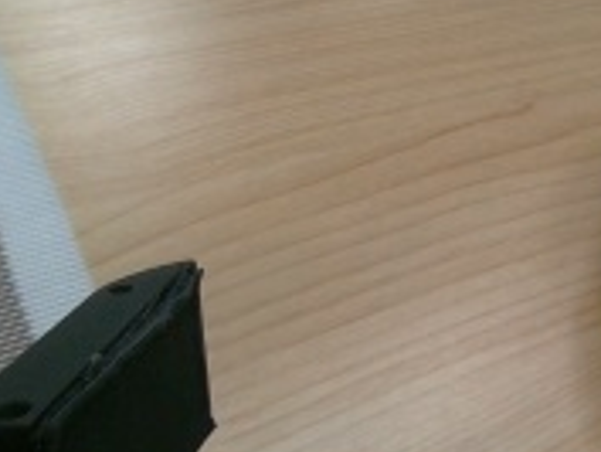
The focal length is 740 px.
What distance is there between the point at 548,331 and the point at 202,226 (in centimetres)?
9.2

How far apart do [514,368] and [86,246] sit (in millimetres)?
105

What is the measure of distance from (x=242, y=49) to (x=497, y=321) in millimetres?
121

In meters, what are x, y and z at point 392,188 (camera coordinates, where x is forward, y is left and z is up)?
(0.210, -0.027, 0.011)

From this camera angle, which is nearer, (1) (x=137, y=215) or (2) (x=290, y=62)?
(1) (x=137, y=215)

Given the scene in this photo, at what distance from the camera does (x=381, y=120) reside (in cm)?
22.9

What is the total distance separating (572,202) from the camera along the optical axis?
21.6cm

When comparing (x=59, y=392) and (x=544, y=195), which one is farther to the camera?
(x=544, y=195)

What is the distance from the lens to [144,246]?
18.5cm

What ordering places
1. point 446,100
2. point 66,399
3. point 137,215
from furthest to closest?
1. point 446,100
2. point 137,215
3. point 66,399

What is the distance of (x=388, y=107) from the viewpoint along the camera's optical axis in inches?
9.20

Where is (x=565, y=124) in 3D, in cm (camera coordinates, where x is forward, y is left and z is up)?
(24.1, -9.1, 3.5)

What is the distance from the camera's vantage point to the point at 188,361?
0.091m

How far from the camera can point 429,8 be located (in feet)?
0.905

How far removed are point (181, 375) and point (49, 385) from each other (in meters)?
0.021

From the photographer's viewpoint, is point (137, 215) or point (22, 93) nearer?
point (137, 215)

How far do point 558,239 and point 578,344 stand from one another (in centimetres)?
3.6

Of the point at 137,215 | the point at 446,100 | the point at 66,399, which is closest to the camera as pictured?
the point at 66,399

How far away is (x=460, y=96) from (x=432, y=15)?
4.8 centimetres

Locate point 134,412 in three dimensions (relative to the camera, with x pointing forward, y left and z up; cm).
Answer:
(7.9, 1.7, -1.9)

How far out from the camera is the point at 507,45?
0.879 ft

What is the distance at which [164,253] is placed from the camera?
0.184 metres

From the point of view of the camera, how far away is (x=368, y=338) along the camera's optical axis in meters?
0.175
